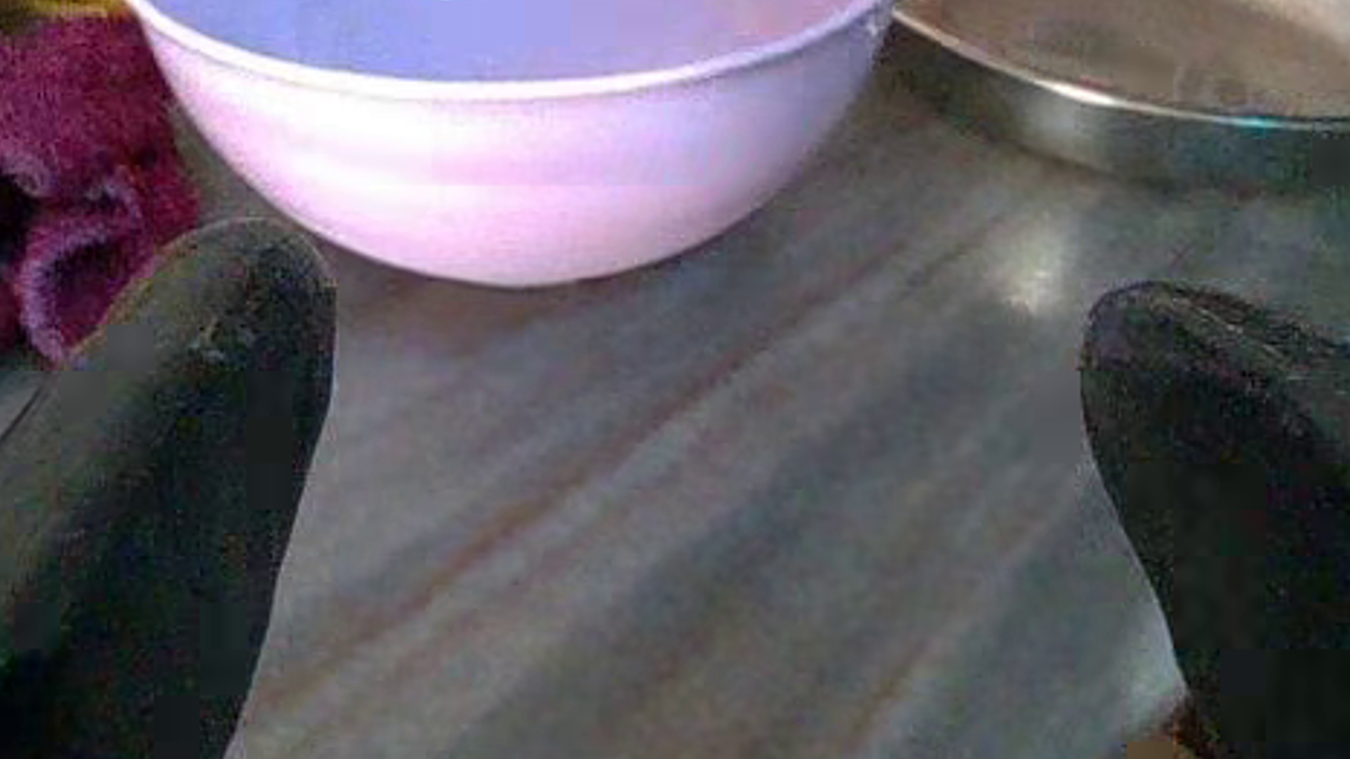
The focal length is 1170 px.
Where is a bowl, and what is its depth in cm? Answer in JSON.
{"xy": [514, 15], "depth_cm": 25.8}
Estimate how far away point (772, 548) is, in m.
0.17
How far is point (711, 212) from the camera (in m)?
0.19
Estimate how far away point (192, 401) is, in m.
0.07
